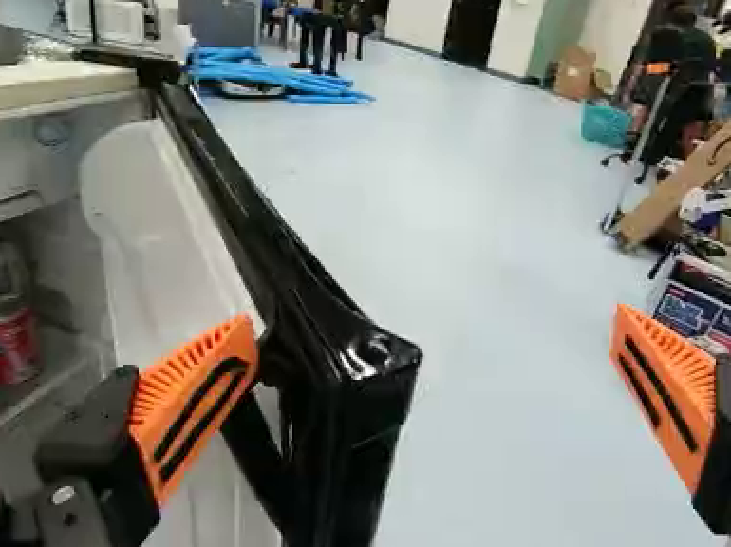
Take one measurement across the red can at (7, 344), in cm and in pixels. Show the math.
Actual size ≈ 10.6 cm
Opposite edges: (0, 298), (14, 382)
Apparent size = √((14 − 0)² + (382 − 298)²) = 85 px
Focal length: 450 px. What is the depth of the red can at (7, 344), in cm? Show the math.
Depth = focal length × actual size ÷ apparent size = 450 × 10.6 ÷ 85 = 56.1 cm
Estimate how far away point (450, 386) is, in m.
1.247
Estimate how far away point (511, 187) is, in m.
2.822
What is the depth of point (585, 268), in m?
2.043
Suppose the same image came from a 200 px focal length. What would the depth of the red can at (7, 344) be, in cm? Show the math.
Depth = focal length × actual size ÷ apparent size = 200 × 10.6 ÷ 85 = 24.9 cm
